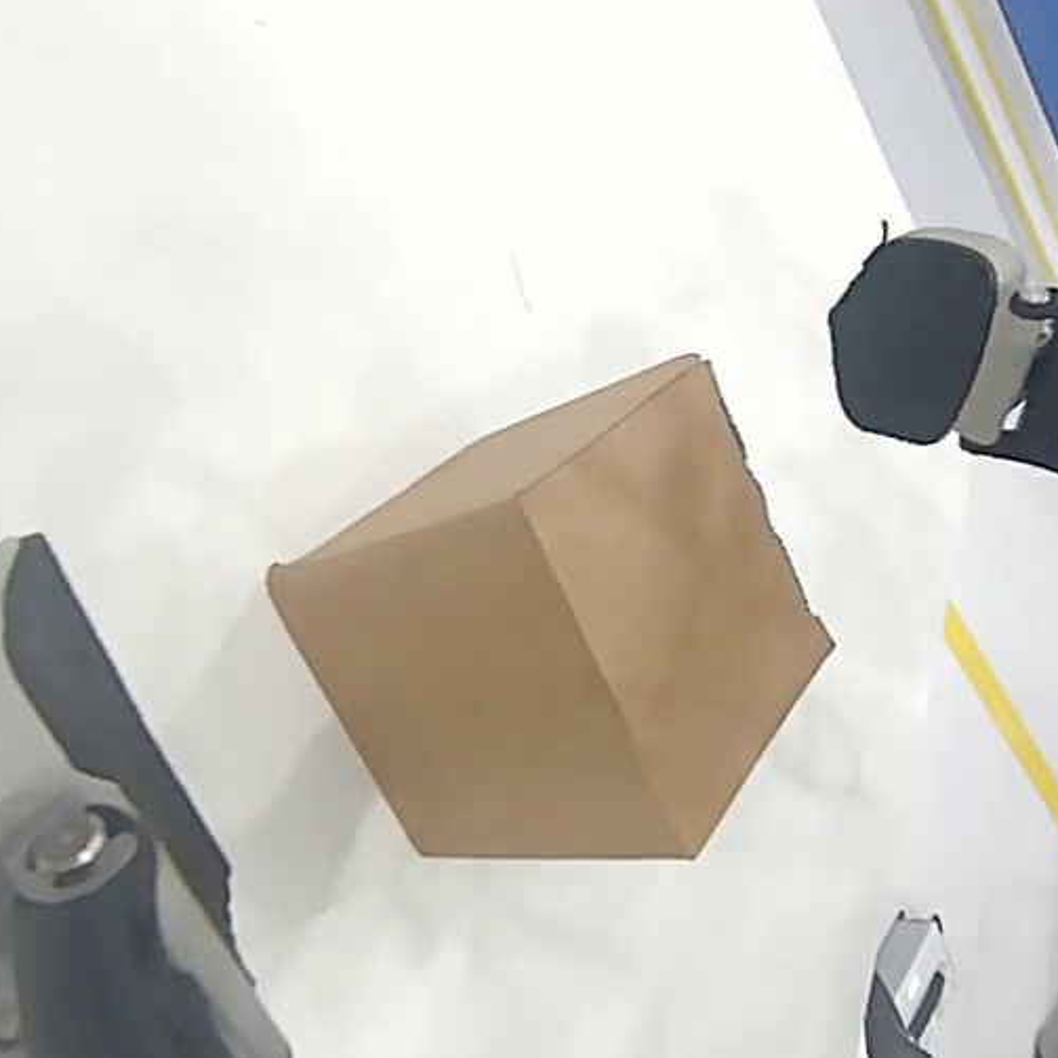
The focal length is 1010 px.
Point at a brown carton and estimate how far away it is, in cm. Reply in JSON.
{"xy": [564, 644], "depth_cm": 18.7}
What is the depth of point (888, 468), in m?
0.52
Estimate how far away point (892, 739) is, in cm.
46.9
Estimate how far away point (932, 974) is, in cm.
159.1
